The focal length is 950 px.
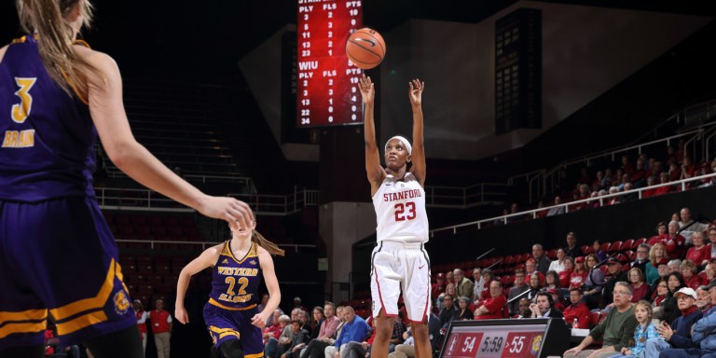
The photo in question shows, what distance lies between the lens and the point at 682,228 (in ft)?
42.9

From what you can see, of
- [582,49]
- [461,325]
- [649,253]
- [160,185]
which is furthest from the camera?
[582,49]

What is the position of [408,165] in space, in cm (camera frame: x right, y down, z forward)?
(103, -27, 1927)

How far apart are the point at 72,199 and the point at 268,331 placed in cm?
1547

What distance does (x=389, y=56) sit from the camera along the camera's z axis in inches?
1014

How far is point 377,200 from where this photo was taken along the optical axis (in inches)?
294

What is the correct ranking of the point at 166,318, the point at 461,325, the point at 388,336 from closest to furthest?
the point at 388,336, the point at 461,325, the point at 166,318

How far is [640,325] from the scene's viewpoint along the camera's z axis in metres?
9.80

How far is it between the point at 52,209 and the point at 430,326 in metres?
11.6

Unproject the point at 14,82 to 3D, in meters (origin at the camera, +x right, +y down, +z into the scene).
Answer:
(-0.94, -0.27, 2.62)

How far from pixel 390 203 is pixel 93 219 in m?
4.87

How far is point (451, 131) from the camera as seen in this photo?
2592cm

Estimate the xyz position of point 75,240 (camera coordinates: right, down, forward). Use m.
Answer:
(-0.76, 0.17, 2.55)

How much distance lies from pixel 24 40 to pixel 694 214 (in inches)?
506

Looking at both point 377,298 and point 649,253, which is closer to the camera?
point 377,298

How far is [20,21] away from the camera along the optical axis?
2.79 metres

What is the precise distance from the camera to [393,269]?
7332 mm

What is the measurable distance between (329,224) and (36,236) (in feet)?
72.0

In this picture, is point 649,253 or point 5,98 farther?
point 649,253

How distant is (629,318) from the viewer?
1011 centimetres

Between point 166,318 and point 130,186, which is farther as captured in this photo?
point 130,186

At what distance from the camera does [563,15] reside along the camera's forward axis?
24.5 metres

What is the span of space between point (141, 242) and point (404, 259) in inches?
699
